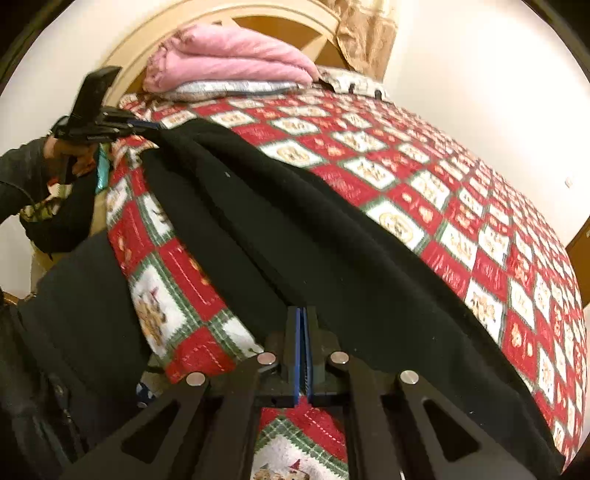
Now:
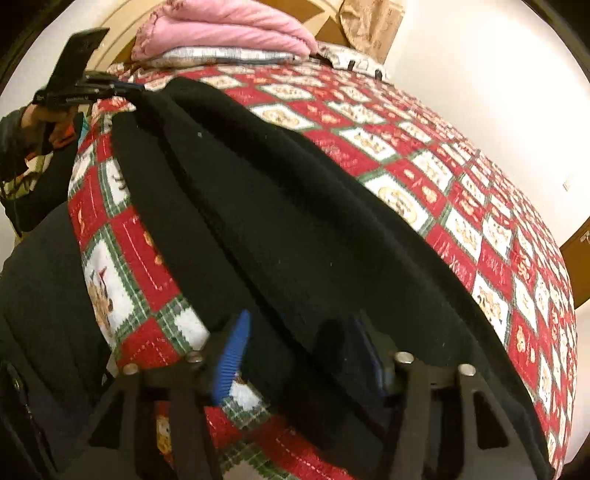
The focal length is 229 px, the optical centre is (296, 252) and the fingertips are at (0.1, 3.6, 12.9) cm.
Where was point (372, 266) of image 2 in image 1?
[372, 280]
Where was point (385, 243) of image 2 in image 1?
[382, 263]
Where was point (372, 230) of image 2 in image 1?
[371, 252]
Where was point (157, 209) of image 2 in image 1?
[200, 240]
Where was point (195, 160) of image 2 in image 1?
[227, 198]
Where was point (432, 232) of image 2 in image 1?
[427, 248]
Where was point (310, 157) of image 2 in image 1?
[320, 195]
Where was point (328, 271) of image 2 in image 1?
[339, 285]
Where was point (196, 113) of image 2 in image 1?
[222, 156]
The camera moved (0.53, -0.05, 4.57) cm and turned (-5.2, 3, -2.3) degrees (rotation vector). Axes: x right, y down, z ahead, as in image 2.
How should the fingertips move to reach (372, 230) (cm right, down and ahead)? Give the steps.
Match in image 1: (371, 252)
Lens distortion: too large to triangulate
Depth ≈ 14.2 cm
Right of the camera ≈ 5.0 cm
Down from the camera ≈ -1.4 cm
Offset = (right, down, depth) − fingertips = (5.0, -1.4, 14.2) − (0.1, 3.6, 12.9) = (4.9, -5.0, 1.3) cm
If I closed now, would that point be between the fingertips? no
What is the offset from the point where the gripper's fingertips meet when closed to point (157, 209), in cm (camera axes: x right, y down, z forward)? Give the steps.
Match in image 1: (200, 240)
Lens distortion: too large to triangulate
Depth ≈ 14.5 cm
Right of the camera ≈ -10.3 cm
Down from the camera ≈ -3.2 cm
Offset = (right, down, depth) − fingertips = (-10.3, -3.2, 14.5) − (0.1, 3.6, 12.9) = (-10.4, -6.8, 1.6) cm
If I closed now, would that point be between the fingertips? no
